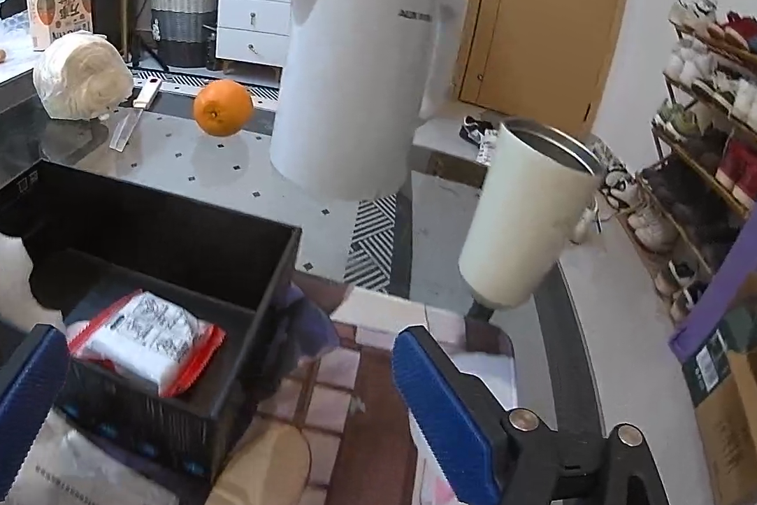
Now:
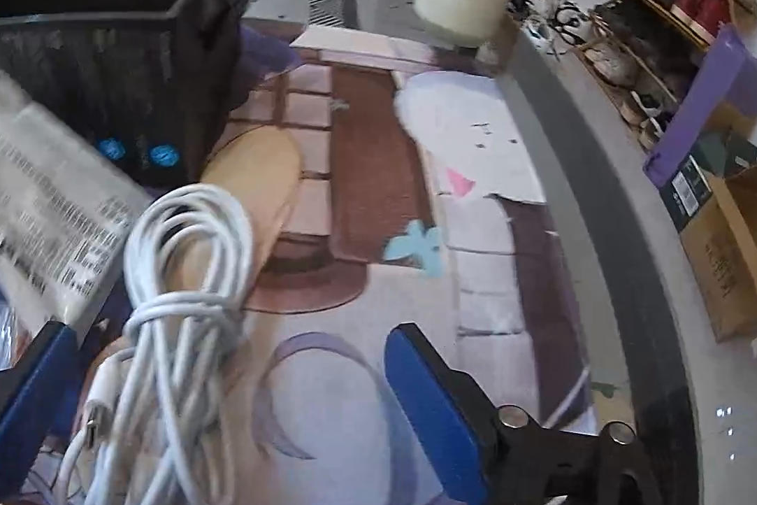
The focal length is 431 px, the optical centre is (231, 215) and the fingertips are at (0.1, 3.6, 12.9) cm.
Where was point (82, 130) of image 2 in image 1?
[123, 437]
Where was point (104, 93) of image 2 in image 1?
[148, 425]
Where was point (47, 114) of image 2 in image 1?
[90, 438]
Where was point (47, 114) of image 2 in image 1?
[91, 438]
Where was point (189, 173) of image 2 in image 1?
[212, 474]
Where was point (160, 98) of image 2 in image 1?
[196, 447]
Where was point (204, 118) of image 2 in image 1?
[232, 415]
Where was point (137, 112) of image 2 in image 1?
[174, 445]
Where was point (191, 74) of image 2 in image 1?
[229, 405]
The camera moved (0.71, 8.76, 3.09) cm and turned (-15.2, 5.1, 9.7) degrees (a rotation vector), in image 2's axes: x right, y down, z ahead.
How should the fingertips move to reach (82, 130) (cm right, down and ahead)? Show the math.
Match in image 1: (123, 437)
Lens distortion: too large to triangulate
Estimated depth ≈ 15.1 cm
Right of the camera ≈ -5.5 cm
Down from the camera ≈ -3.2 cm
Offset = (right, down, depth) - fingertips = (-5.5, -3.2, 15.1) - (0.1, 3.6, 12.9) = (-5.6, -6.8, 2.2) cm
Is that point where the fingertips would close? no
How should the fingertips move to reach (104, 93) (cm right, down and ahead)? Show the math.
Match in image 1: (148, 425)
Lens distortion: too large to triangulate
Estimated depth ≈ 13.6 cm
Right of the camera ≈ -4.3 cm
Down from the camera ≈ -4.1 cm
Offset = (right, down, depth) - fingertips = (-4.3, -4.1, 13.6) - (0.1, 3.6, 12.9) = (-4.4, -7.7, 0.7) cm
Is that point where the fingertips would close? no
